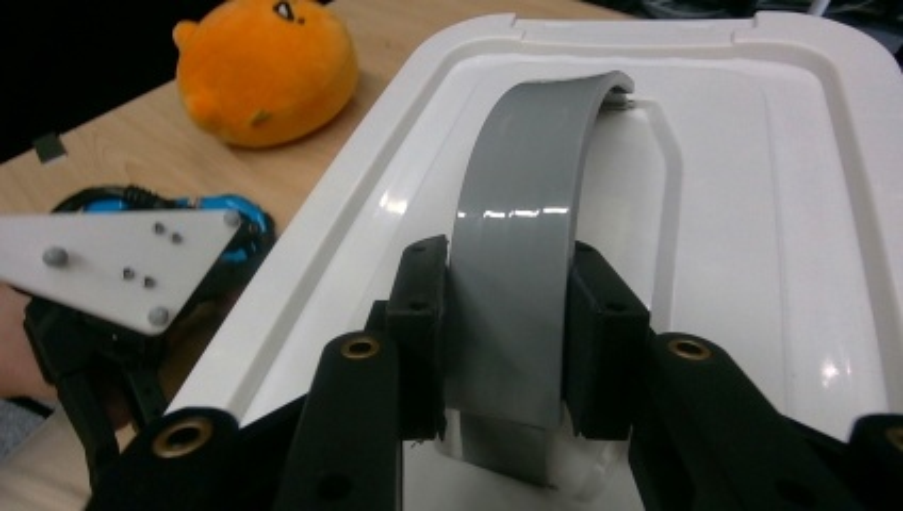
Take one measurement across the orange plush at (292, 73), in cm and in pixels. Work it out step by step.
Actual size ≈ 13.7 cm
Endpoints: (177, 73), (356, 73)
Apparent size = 356 - 177 = 179 px
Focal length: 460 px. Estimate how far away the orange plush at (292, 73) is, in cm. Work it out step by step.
Distance from the camera = focal length * actual size / apparent size = 460 * 13.7 / 179 = 35.2 cm
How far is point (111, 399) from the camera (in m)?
0.20
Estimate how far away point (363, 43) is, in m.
0.51
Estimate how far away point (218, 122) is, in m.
0.36
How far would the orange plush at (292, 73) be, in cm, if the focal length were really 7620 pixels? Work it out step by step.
Distance from the camera = focal length * actual size / apparent size = 7620 * 13.7 / 179 = 583.2 cm
